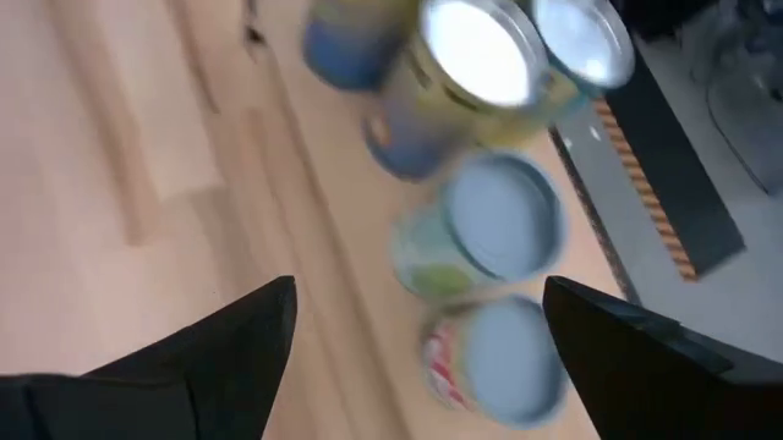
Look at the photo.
- the grey-lidded can at pixel (580, 26) gripper-relative location: right by 9.4cm, up by 8.1cm and forward by 14.3cm
- side offset the small teal can at pixel (482, 238): right by 3.1cm
